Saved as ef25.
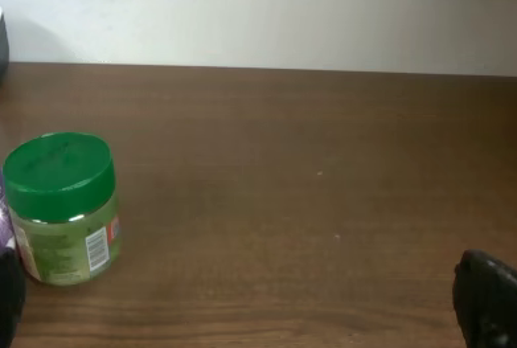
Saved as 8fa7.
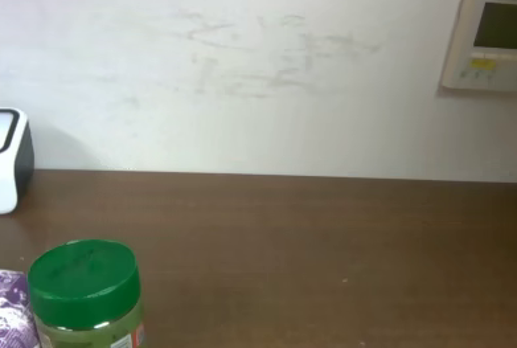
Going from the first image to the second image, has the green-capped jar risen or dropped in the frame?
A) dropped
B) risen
A

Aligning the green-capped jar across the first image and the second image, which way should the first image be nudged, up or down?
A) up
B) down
B

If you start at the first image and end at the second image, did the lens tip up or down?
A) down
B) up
B

